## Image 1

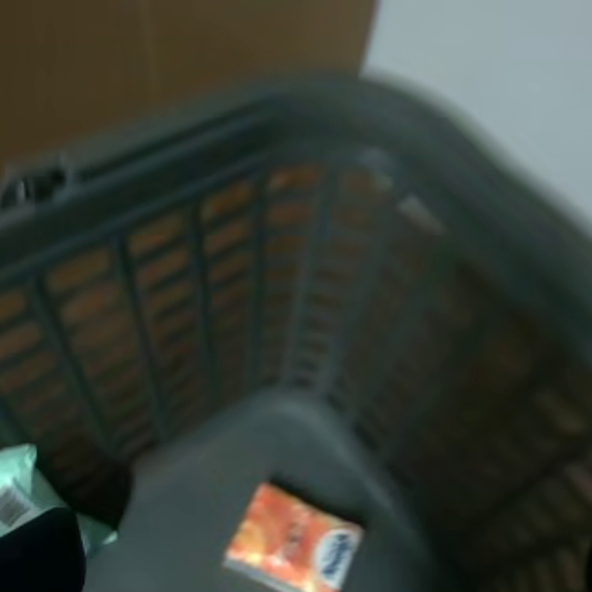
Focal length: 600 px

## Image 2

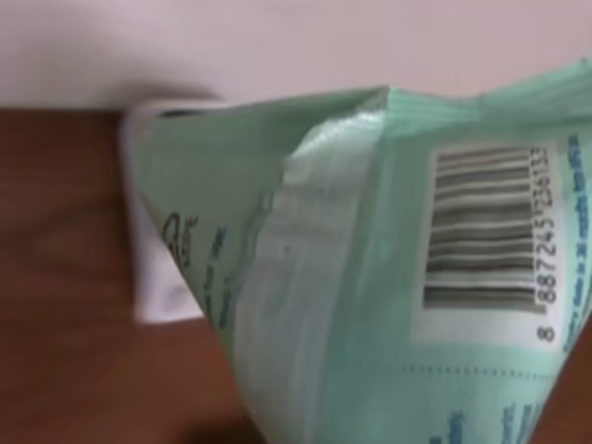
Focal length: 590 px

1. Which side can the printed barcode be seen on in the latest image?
right
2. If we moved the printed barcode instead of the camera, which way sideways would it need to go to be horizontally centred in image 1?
right
